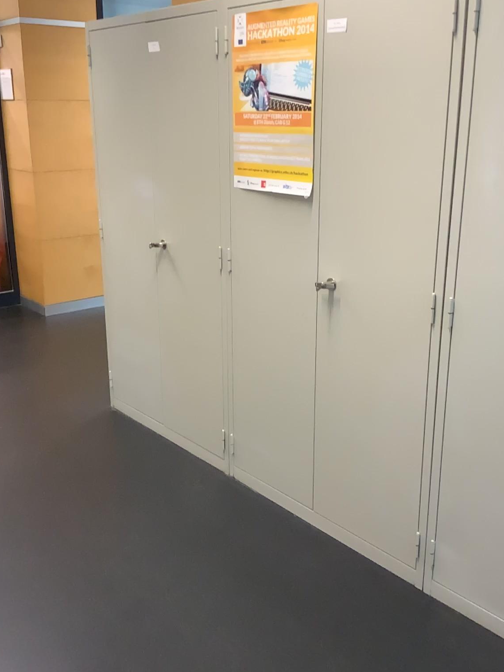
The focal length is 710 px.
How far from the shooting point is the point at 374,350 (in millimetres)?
2303

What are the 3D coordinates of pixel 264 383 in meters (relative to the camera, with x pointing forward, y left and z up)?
(2.76, -0.05, -0.18)

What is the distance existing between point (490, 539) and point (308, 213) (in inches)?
46.2

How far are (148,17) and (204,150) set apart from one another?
626mm

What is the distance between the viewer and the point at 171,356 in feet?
10.7

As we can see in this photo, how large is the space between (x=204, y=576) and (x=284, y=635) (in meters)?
0.39

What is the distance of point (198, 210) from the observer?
2868 millimetres

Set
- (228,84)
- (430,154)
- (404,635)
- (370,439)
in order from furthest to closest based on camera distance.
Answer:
(228,84)
(370,439)
(404,635)
(430,154)

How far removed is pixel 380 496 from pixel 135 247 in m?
1.64

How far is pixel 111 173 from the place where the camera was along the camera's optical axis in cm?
332

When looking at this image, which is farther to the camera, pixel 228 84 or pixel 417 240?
pixel 228 84

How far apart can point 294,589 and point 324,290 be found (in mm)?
991

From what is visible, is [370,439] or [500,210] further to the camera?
[370,439]

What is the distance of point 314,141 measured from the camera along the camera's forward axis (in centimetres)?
230

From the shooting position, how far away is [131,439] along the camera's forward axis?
3.38 m

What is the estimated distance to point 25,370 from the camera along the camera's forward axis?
4297mm

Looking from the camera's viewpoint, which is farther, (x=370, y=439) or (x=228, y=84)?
(x=228, y=84)

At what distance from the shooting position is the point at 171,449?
10.8ft

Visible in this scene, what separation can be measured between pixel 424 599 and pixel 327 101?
162cm

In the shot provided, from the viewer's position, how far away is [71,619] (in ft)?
7.25

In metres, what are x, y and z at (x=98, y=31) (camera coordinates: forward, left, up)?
(3.12, 0.68, 1.36)

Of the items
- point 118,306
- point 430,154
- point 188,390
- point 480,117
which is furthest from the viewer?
point 118,306

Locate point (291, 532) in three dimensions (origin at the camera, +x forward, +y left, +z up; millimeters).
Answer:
(2669, -146, -735)
